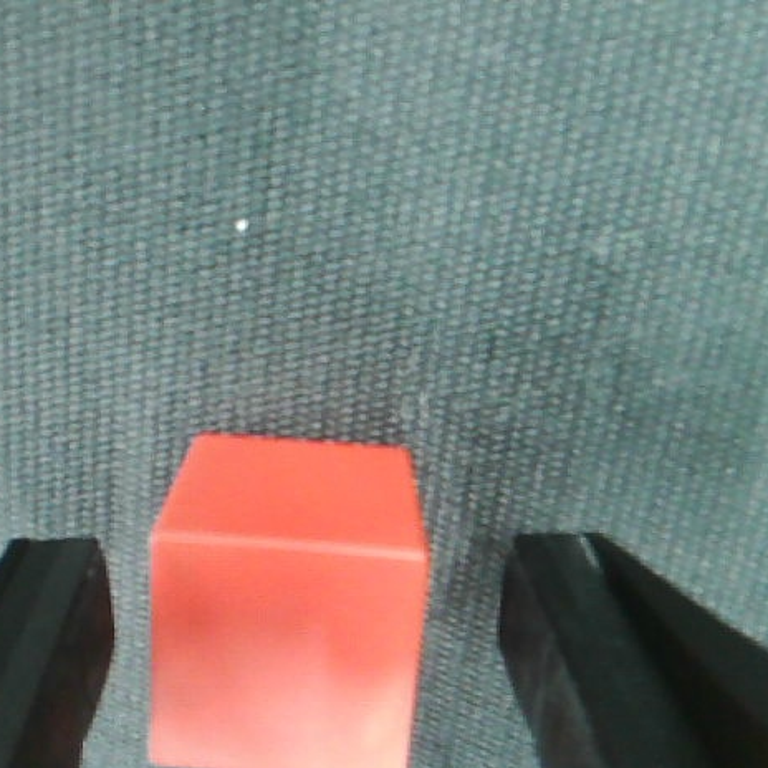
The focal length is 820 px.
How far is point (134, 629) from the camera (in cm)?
13.8
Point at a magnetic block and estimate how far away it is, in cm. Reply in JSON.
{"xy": [290, 611], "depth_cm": 9.9}
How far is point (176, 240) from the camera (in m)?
0.118
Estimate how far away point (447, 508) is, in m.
0.127
